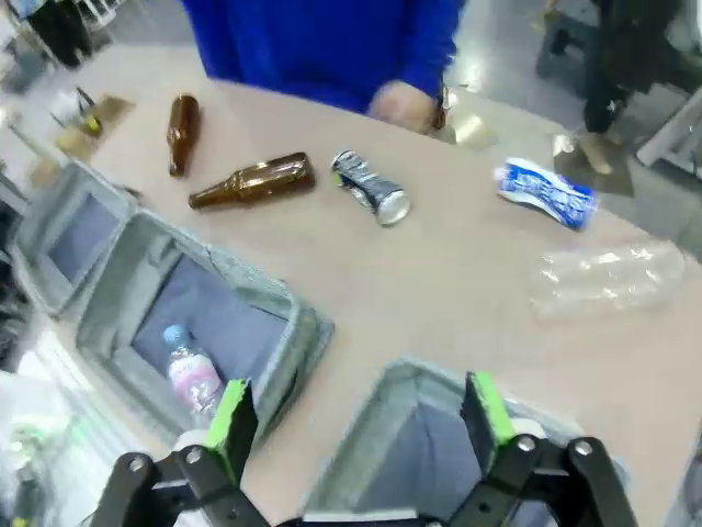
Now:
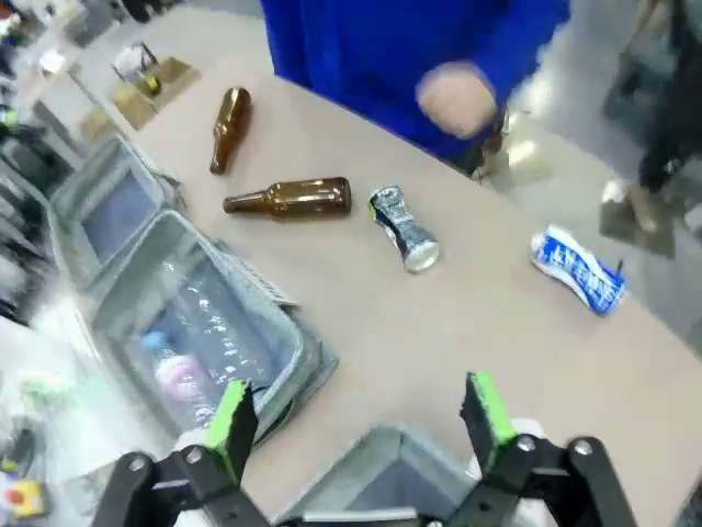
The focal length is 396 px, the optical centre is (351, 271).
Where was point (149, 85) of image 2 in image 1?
[90, 126]
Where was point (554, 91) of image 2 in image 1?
[486, 62]
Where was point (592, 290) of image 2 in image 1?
[562, 204]
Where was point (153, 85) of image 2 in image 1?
[93, 125]
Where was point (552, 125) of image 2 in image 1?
[490, 94]
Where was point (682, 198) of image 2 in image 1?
[631, 138]
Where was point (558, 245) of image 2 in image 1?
[520, 170]
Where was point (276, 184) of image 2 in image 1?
[238, 172]
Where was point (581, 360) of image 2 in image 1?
[569, 275]
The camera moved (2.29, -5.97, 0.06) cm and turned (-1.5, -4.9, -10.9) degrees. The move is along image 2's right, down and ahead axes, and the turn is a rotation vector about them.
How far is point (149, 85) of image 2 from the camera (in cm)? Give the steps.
In image 1: (90, 126)
Lens distortion: too large to triangulate
Estimated depth ~ 210.3 cm
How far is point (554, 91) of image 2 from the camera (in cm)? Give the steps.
In image 1: (486, 62)
Lens distortion: too large to triangulate
Estimated depth ~ 165.8 cm
